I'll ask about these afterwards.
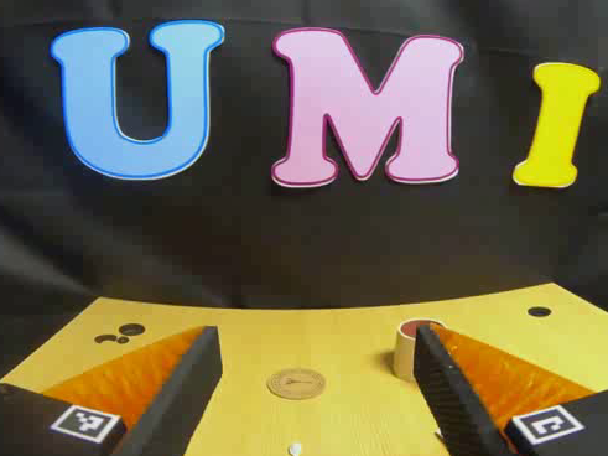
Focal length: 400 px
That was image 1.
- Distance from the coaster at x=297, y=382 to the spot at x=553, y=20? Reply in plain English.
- Straight-line distance, the spot at x=553, y=20 to the coaster at x=297, y=382: 93.6 cm.
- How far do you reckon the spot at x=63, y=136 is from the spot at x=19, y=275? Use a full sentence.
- Between the spot at x=63, y=136 and the spot at x=19, y=275, the distance is 36.2 cm.
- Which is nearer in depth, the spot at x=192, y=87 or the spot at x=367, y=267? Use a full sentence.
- Between the spot at x=192, y=87 and the spot at x=367, y=267, the lens is nearest to the spot at x=192, y=87.
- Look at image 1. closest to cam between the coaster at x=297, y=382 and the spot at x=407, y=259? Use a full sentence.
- Looking at the coaster at x=297, y=382 and the spot at x=407, y=259, what sits nearer the lens is the coaster at x=297, y=382.
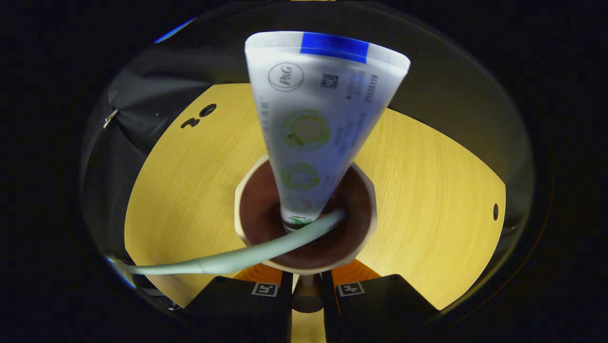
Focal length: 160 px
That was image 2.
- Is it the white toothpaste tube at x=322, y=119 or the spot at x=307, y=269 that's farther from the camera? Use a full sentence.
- Between the spot at x=307, y=269 and the white toothpaste tube at x=322, y=119, the one that lies farther from the camera is the spot at x=307, y=269.
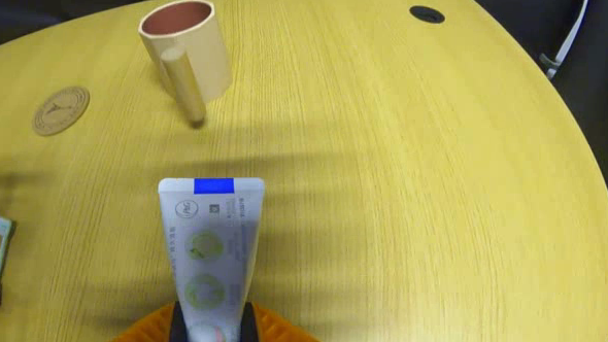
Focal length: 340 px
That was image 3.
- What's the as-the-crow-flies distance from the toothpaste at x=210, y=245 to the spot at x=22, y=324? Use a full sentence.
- The vector from the toothpaste at x=210, y=245 to the spot at x=22, y=324 has a length of 25.9 cm.
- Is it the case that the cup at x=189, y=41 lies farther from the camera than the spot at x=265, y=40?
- Nope
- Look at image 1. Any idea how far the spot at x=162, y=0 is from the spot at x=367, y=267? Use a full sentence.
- The distance from the spot at x=162, y=0 to the spot at x=367, y=267 is 71.2 cm.
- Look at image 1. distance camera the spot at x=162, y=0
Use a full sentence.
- The camera depth at the spot at x=162, y=0 is 57.7 cm.
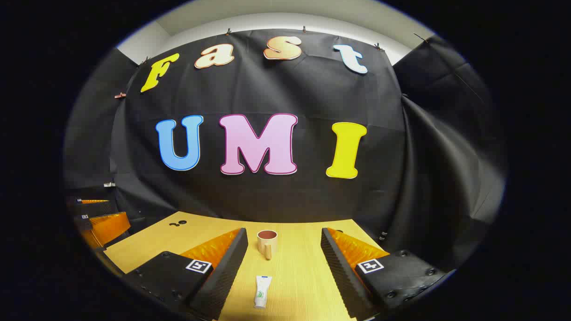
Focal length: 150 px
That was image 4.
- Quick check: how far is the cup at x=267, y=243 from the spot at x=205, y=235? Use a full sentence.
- The vector from the cup at x=267, y=243 to the spot at x=205, y=235 has a length of 36.4 cm.
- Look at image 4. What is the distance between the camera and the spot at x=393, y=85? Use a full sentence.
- The camera sees the spot at x=393, y=85 at a depth of 64.1 cm.
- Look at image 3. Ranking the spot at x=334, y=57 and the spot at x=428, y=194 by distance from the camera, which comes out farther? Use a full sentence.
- Between the spot at x=428, y=194 and the spot at x=334, y=57, the one that lies farther from the camera is the spot at x=334, y=57.
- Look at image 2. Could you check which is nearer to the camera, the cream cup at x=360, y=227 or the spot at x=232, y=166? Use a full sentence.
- Depth-wise, of the cream cup at x=360, y=227 and the spot at x=232, y=166, the nearer is the cream cup at x=360, y=227.
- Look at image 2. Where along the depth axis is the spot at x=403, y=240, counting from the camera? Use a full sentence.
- The distance from the camera to the spot at x=403, y=240 comes out to 16.4 cm.
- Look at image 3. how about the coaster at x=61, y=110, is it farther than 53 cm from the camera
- Nope
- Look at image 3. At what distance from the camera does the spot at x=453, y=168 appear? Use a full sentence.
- Measured from the camera, the spot at x=453, y=168 is 28.7 cm away.
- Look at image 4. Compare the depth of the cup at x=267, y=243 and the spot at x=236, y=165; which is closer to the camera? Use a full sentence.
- Of the cup at x=267, y=243 and the spot at x=236, y=165, the shallower in depth is the cup at x=267, y=243.
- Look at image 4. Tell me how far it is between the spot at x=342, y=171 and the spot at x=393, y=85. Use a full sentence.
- The direct distance between the spot at x=342, y=171 and the spot at x=393, y=85 works out to 72.3 cm.
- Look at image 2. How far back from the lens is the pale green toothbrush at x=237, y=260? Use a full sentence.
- From the lens, the pale green toothbrush at x=237, y=260 is about 6.4 cm away.
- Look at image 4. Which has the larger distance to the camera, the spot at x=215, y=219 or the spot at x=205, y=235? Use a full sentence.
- When the spot at x=215, y=219 and the spot at x=205, y=235 are compared by camera distance, the farther is the spot at x=215, y=219.
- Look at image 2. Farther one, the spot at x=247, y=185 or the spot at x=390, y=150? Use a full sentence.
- Comparing the spot at x=390, y=150 and the spot at x=247, y=185, the more distant object is the spot at x=390, y=150.
